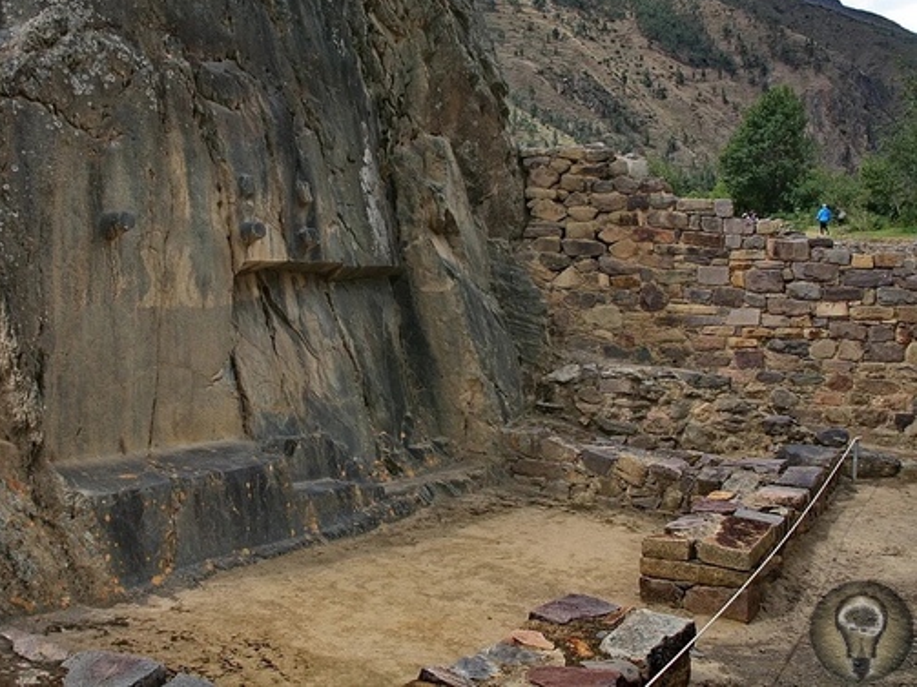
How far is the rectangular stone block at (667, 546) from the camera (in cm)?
697.3
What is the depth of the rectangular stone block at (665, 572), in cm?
696.5
